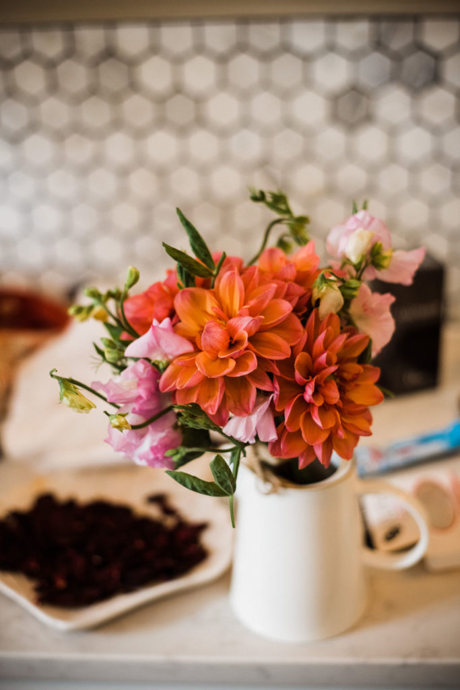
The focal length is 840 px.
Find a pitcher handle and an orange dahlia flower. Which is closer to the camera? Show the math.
Pitcher handle: pixel (415, 514), depth ~ 69.2 cm
Orange dahlia flower: pixel (324, 393), depth ~ 54.5 cm
Depths: 54.5 < 69.2
Closer: orange dahlia flower
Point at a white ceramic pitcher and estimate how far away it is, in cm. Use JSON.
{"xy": [308, 554], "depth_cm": 64.9}
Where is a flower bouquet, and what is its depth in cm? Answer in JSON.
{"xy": [246, 350], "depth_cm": 53.4}
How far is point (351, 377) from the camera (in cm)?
56.3
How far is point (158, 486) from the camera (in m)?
0.899
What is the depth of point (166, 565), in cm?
73.6
